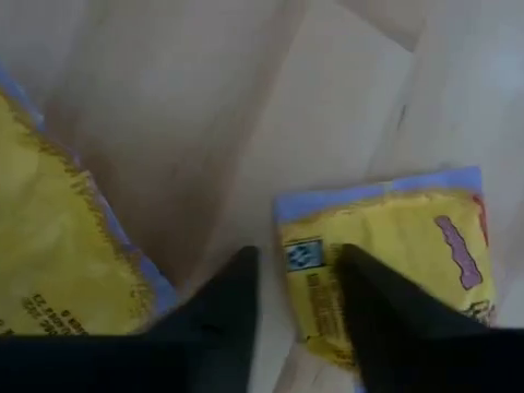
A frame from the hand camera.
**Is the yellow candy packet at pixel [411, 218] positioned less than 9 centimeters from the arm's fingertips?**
yes

